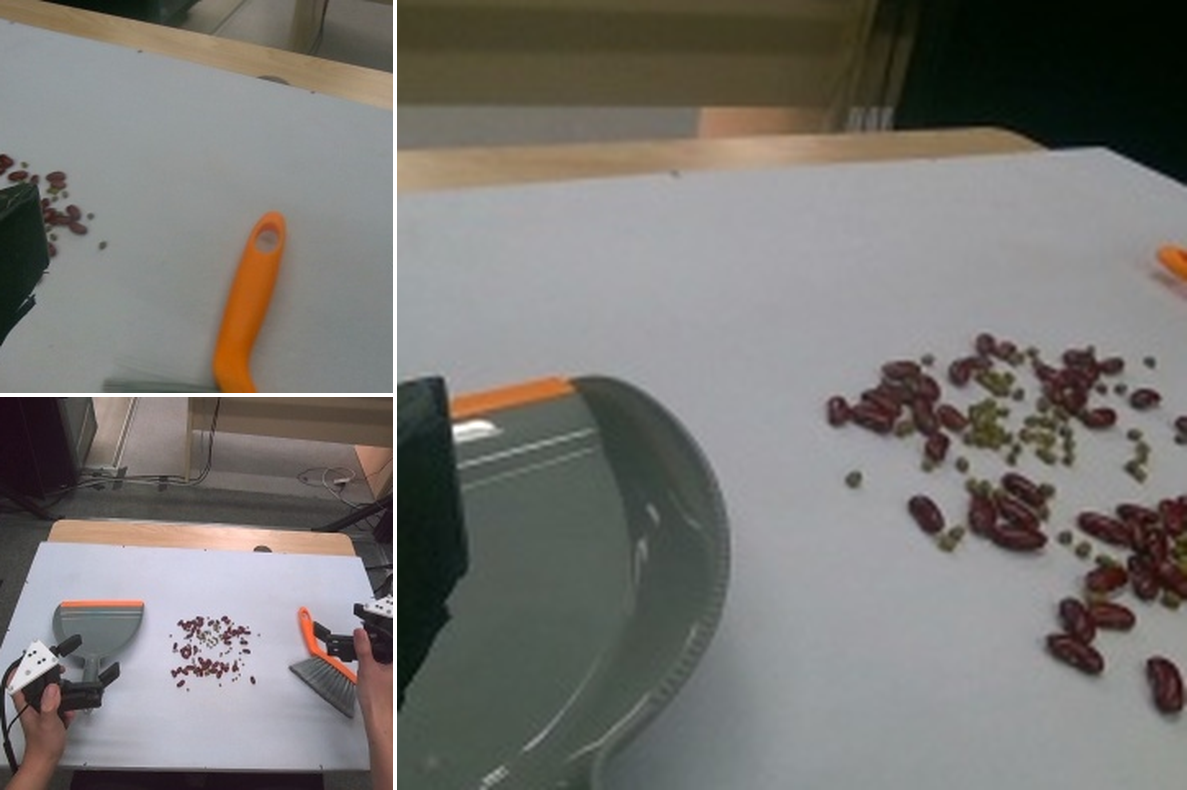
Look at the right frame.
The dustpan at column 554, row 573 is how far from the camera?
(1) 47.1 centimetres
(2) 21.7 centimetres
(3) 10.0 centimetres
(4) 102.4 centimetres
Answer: (2) 21.7 centimetres
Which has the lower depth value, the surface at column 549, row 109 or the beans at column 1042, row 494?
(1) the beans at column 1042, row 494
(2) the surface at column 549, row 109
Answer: (1) the beans at column 1042, row 494
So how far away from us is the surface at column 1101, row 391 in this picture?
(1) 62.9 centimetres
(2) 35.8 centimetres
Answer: (2) 35.8 centimetres
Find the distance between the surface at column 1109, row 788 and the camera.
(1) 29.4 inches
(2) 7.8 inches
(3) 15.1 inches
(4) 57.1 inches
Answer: (2) 7.8 inches
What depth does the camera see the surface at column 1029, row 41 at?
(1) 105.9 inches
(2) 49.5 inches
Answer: (2) 49.5 inches
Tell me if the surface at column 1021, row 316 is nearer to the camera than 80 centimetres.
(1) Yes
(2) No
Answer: (1) Yes
